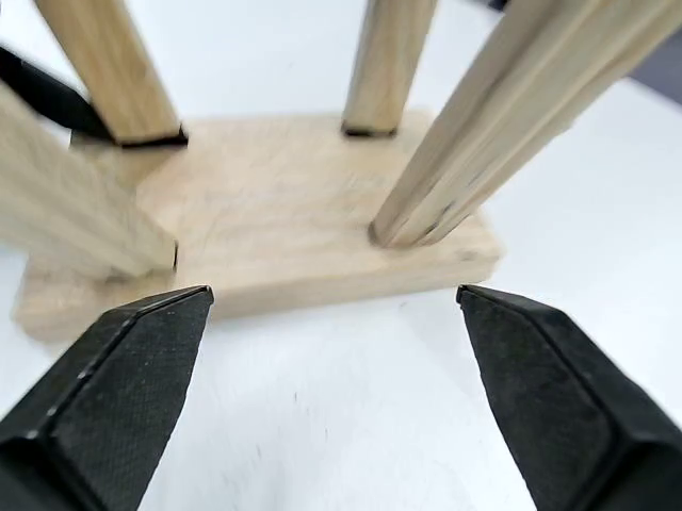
Prompt: Checking: how far is the point at (471, 143) from my camera right now in cm? Tell me briefly.
Response: Around 9.9 centimeters.

Prompt: The point at (176, 125) to the point at (76, 286), how far in cm? Tell me briefly.
Response: ~9.9 centimeters

Prompt: Which one's nearer, the point at (454, 489) or the point at (176, 125)? Tell me briefly.
Response: The point at (454, 489), by the look of it.

